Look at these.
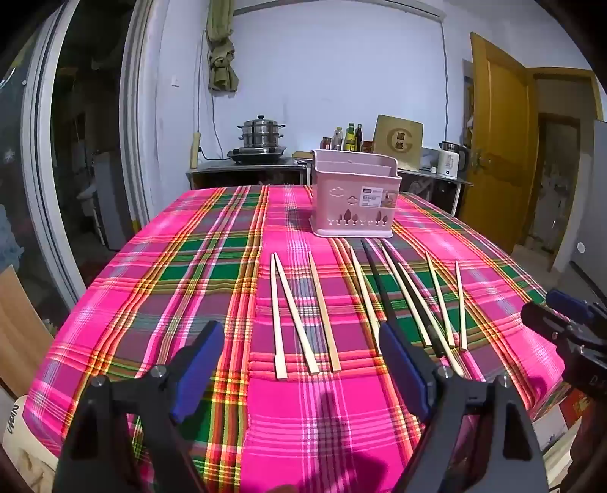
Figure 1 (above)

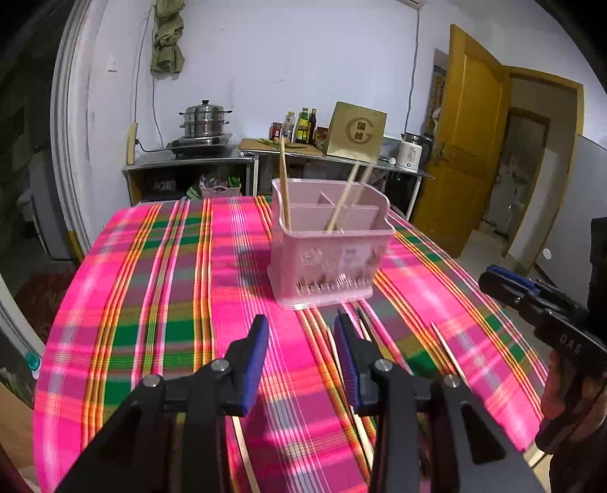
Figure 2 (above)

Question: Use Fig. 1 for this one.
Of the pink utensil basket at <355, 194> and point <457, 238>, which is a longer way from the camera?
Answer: point <457, 238>

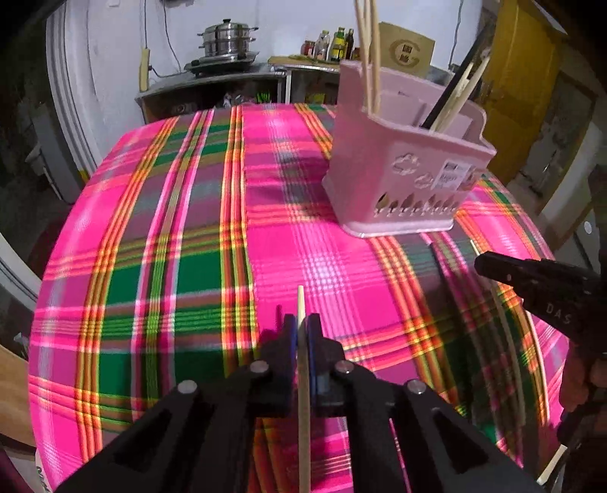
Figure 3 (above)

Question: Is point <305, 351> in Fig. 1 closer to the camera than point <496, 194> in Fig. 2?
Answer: yes

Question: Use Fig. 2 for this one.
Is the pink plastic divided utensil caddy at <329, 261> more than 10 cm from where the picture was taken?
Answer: yes

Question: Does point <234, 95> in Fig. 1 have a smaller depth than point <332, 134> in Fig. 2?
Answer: no

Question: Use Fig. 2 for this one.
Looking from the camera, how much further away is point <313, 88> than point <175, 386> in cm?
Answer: 119.2 cm

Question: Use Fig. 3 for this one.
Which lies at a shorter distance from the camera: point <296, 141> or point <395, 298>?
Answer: point <395, 298>

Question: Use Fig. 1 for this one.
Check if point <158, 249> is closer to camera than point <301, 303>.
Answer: no

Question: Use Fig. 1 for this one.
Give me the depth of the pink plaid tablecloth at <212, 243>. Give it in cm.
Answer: 36.0 cm

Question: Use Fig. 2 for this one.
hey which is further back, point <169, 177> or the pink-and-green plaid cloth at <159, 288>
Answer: point <169, 177>

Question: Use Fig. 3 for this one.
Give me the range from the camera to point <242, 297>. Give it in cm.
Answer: 16.5 cm

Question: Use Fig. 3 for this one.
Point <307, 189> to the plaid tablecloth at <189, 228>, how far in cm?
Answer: 12.7 cm

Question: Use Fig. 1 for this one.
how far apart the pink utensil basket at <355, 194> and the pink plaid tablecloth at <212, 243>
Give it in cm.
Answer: 24.3 cm

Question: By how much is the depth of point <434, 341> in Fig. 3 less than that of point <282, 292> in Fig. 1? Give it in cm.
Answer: 10.7 cm

